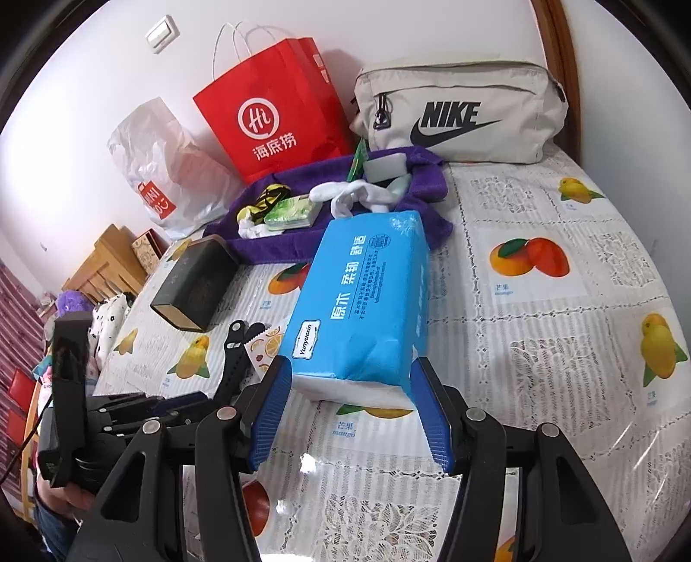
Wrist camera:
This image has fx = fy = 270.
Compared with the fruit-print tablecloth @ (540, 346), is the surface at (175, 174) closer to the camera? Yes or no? No
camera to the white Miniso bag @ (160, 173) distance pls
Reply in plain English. From where the picture was taken, the white Miniso bag @ (160, 173) is about 386 mm away.
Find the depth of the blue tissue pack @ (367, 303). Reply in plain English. The estimated depth of the blue tissue pack @ (367, 303) from the camera is 167 mm.
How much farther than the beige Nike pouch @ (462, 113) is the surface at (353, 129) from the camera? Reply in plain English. The difference in camera distance, the surface at (353, 129) minus the beige Nike pouch @ (462, 113), is 122 mm.
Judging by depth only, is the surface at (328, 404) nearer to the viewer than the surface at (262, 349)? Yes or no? Yes
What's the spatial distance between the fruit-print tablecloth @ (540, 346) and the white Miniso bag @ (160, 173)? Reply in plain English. distance from the fruit-print tablecloth @ (540, 346) to the white Miniso bag @ (160, 173) is roughly 630 mm
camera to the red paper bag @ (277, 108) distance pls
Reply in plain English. The red paper bag @ (277, 108) has a depth from the camera of 361 mm.
